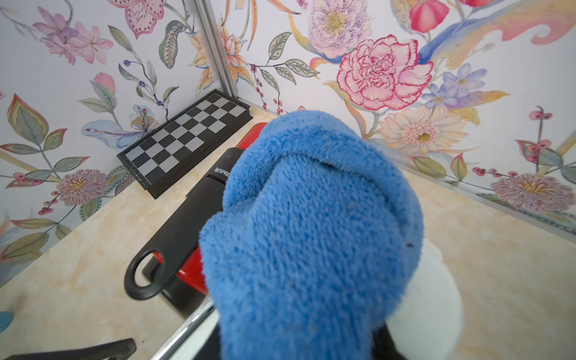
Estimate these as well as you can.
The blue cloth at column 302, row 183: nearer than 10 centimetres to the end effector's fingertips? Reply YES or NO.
YES
